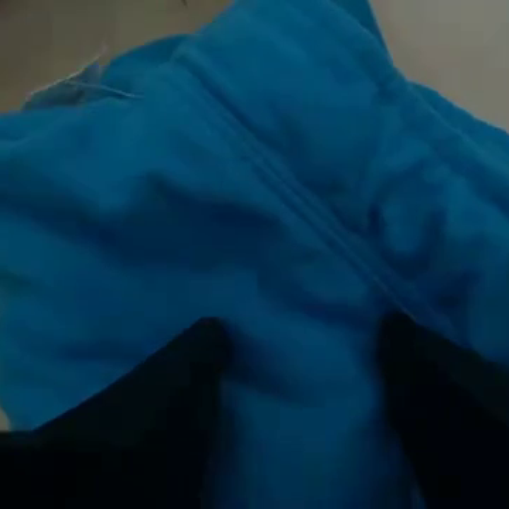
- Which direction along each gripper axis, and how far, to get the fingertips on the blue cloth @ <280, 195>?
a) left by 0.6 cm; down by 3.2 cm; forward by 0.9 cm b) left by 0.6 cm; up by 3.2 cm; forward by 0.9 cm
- b
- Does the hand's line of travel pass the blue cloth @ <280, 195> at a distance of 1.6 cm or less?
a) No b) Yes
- a
